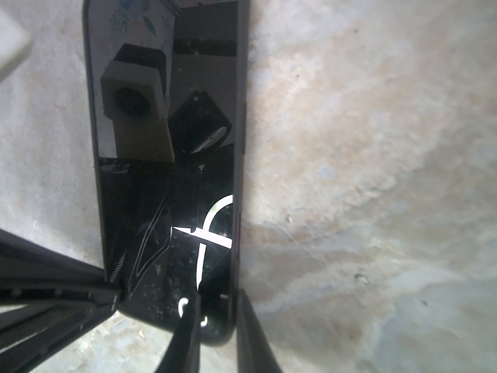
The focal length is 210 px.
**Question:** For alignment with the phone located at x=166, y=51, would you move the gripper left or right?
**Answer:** Left for the phone located at x=166, y=51.

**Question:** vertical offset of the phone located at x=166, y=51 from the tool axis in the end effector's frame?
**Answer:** The gripper should go 3.8 inches up.

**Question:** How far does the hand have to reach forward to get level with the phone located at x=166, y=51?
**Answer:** Approximately 1.7 inches.

